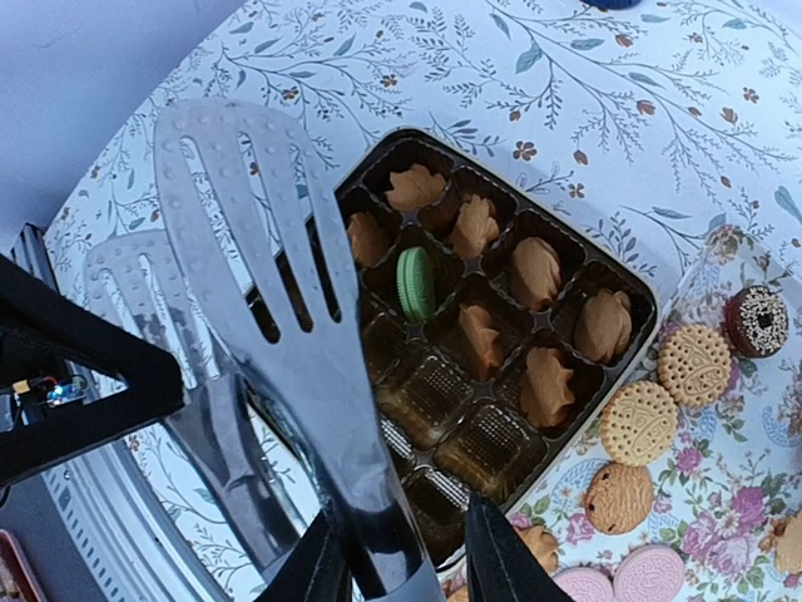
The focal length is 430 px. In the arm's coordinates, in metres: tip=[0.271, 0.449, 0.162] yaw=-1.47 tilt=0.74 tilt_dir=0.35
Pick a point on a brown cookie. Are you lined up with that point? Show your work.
Brown cookie: at (619, 498)
Spot straight below the gripper: (463, 457)
Gap right in the image ≈ 0.088 m
Gap up in the image ≈ -0.031 m
Image right, in the arm's axes = (cos(yaw), sin(yaw)) = (cos(-1.47), sin(-1.47)) = (0.101, -0.995)
Image up, in the arm's axes = (-sin(yaw), cos(yaw)) = (0.995, 0.101)
Move = gap right * image right + gap up * image up = 0.088 * (0.101, -0.995) + (-0.031) * (0.995, 0.101) = (-0.022, -0.091) m
Target = tip + move = (0.271, 0.449) + (-0.022, -0.091) = (0.249, 0.358) m
Distance to move = sqrt((-0.022)^2 + (-0.091)^2) = 0.094 m
Lined up (within 0.02 m)? 0.094 >= 0.02, so no
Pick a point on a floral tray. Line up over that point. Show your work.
Floral tray: at (728, 475)
Spot straight below the gripper: (463, 457)
Gap right in the image ≈ 0.163 m
Gap up in the image ≈ -0.031 m
Image right, in the arm's axes = (cos(yaw), sin(yaw)) = (cos(-1.47), sin(-1.47)) = (0.101, -0.995)
Image up, in the arm's axes = (-sin(yaw), cos(yaw)) = (0.995, 0.101)
Move = gap right * image right + gap up * image up = 0.163 * (0.101, -0.995) + (-0.031) * (0.995, 0.101) = (-0.014, -0.165) m
Target = tip + move = (0.271, 0.449) + (-0.014, -0.165) = (0.257, 0.284) m
Distance to move = sqrt((-0.014)^2 + (-0.165)^2) = 0.166 m
Lined up before moving (within 0.02 m)? 0.166 >= 0.02, so no
